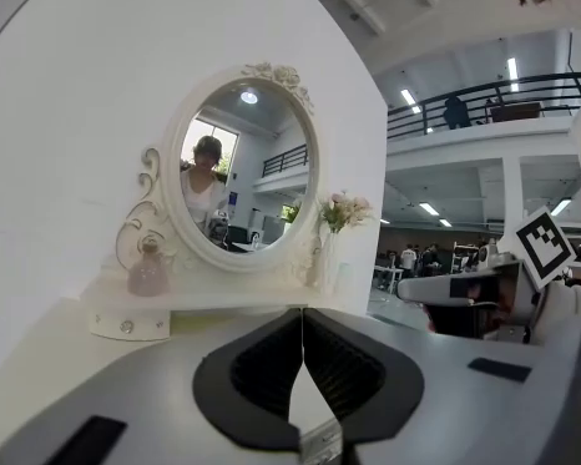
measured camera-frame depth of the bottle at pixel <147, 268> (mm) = 394
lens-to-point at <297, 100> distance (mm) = 581
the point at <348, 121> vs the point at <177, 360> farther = point at <348, 121>
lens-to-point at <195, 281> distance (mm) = 469
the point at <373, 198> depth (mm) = 965
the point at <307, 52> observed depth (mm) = 590
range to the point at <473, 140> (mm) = 1739
